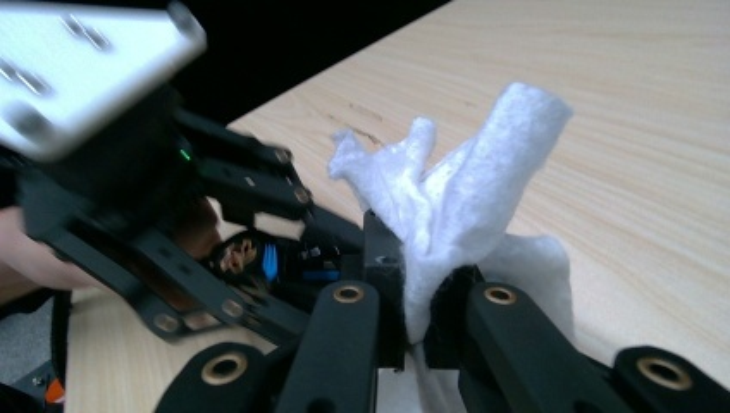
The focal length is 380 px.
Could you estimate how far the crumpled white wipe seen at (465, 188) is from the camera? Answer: 78 mm
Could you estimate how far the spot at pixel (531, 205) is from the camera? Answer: 217 mm
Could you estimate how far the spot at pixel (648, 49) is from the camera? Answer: 298 mm
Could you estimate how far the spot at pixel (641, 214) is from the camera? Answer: 191 mm
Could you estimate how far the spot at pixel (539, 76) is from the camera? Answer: 315 mm
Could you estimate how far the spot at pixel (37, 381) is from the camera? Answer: 1053 mm
